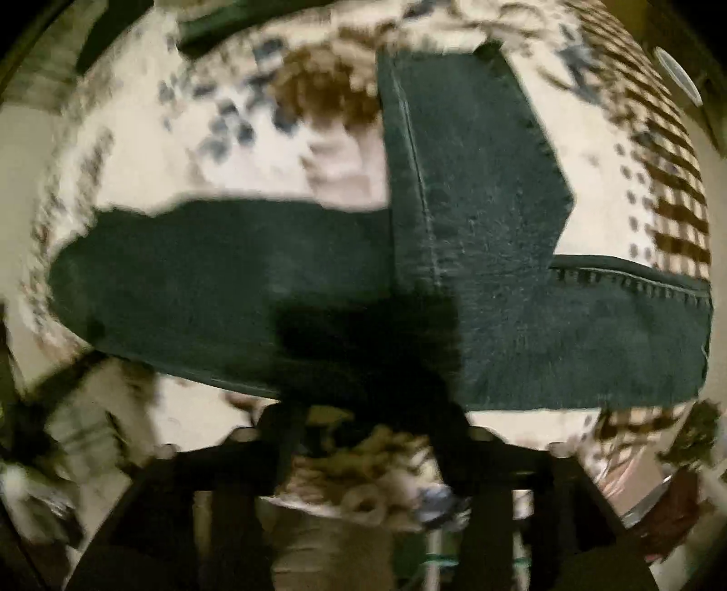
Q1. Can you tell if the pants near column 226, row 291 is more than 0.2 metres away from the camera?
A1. no

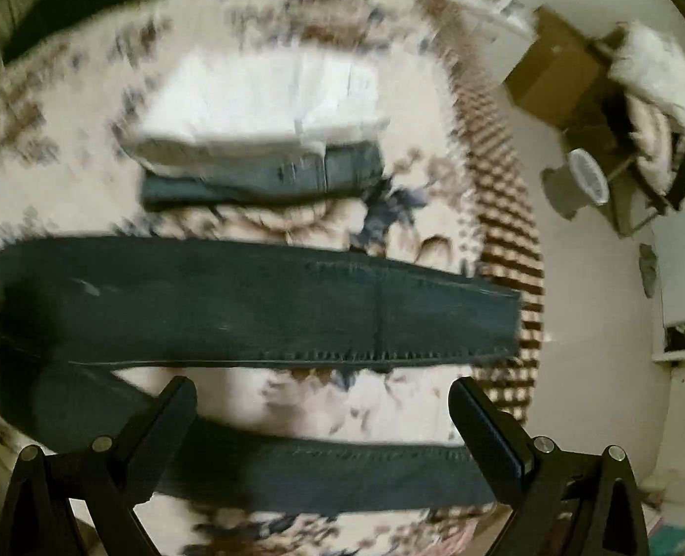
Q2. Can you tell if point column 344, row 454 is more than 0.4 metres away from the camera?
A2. no

